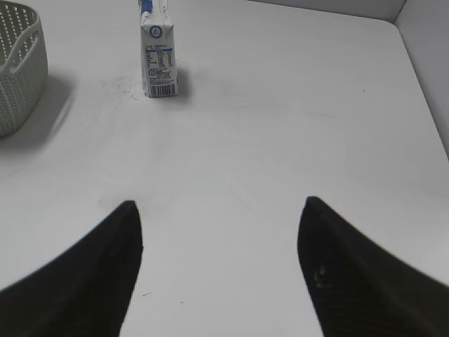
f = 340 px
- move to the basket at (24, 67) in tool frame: Left: 0.20 m, up: 0.01 m, forward: 0.27 m
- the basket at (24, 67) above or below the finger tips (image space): Above
